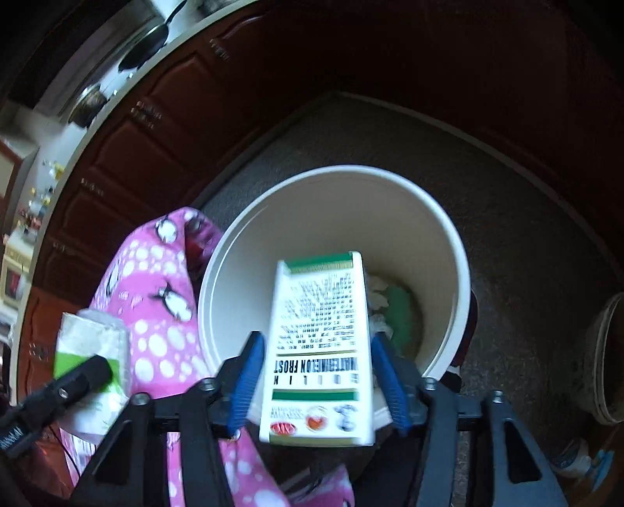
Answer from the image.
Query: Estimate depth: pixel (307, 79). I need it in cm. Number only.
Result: 96.9
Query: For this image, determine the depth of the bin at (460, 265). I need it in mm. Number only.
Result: 169
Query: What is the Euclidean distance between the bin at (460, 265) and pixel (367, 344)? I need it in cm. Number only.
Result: 12.2
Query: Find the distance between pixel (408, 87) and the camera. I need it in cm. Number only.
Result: 66.2
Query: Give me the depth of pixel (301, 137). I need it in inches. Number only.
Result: 42.1
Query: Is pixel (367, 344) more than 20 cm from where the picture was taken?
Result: no
